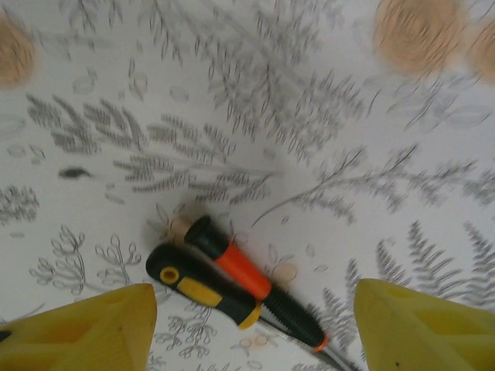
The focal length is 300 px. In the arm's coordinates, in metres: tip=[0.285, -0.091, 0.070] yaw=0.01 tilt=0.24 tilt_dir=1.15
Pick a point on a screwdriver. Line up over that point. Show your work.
Screwdriver: pixel (202, 235)
Going straight down, the gripper lands at: (243, 229)
Gap right in the image ≈ -0.019 m
Gap up in the image ≈ 0.003 m
Image right, in the arm's axes = (cos(yaw), sin(yaw)) = (cos(0.01), sin(0.01)) = (1.000, 0.010)
Image up, in the arm's axes = (-sin(yaw), cos(yaw)) = (-0.010, 1.000)
Move = gap right * image right + gap up * image up = -0.019 * (1.000, 0.010) + 0.003 * (-0.010, 1.000) = (-0.019, 0.003) m
Target = tip + move = (0.285, -0.091) + (-0.019, 0.003) = (0.266, -0.088) m
Distance to move = sqrt((-0.019)^2 + 0.003^2) = 0.019 m
Lined up before moving (within 0.02 m)? 0.019 < 0.02, so yes
